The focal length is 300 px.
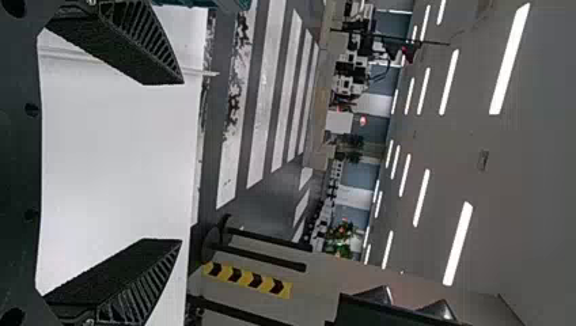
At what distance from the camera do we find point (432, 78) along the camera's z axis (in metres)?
7.271

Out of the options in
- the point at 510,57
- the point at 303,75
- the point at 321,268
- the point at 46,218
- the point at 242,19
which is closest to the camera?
the point at 46,218

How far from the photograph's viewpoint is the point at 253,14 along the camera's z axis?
265.4 centimetres

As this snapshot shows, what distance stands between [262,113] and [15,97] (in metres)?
3.346

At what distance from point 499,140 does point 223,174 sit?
312.4cm

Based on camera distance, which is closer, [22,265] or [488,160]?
[22,265]

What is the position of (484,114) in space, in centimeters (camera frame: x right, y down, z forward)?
(261.0, -62.4, 388.9)

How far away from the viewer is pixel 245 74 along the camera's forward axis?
2.727 m

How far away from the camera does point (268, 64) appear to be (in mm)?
3272

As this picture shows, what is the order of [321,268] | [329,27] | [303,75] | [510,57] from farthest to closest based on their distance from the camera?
[329,27], [303,75], [510,57], [321,268]

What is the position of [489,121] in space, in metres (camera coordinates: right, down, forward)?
(2.555, -0.509, 3.704)

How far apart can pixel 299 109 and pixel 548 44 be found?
3.401m

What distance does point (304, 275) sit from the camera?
267.0 cm

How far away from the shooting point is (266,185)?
418.3 centimetres

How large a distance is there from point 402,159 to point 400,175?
561 millimetres

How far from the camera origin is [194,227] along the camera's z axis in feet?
7.636

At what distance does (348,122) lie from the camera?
897.3 cm

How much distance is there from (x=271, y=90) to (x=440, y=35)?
19.128 feet

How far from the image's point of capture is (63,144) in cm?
36.2

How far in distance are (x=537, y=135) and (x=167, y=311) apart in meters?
3.309

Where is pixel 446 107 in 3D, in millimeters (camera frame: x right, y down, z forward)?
(3081, -1047, 5710)

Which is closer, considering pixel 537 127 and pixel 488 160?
pixel 537 127

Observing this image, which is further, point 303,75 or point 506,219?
point 303,75
